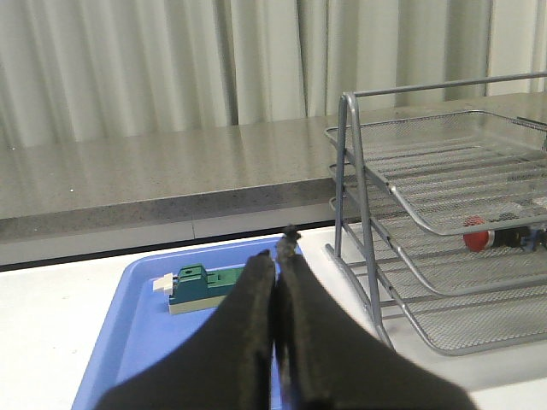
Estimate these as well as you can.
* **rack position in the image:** column 427, row 222
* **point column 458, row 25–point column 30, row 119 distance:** 127 centimeters
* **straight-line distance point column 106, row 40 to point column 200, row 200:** 68 centimeters
